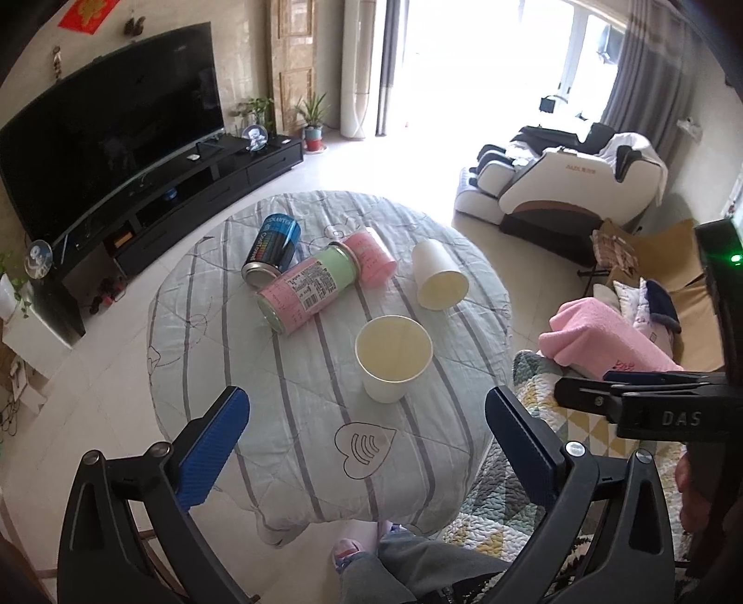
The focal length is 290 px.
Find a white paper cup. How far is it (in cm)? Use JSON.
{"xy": [393, 347], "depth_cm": 27.6}
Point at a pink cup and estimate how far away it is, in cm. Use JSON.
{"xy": [377, 263], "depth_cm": 38.6}
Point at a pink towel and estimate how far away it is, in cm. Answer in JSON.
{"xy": [592, 336], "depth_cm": 59.7}
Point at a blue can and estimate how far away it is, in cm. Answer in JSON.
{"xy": [272, 252], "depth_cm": 37.5}
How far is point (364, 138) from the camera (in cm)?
249.8
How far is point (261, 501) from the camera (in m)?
0.241
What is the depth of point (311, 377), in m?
0.330
